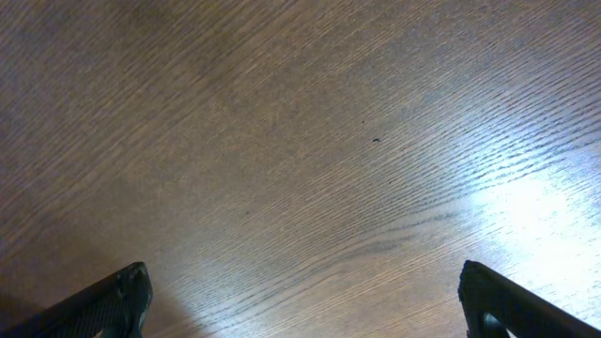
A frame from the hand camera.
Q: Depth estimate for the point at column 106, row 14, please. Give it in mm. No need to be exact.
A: 185 mm
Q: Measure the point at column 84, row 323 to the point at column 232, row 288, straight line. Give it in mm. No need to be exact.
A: 203 mm
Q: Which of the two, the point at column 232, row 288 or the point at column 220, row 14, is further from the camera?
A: the point at column 232, row 288
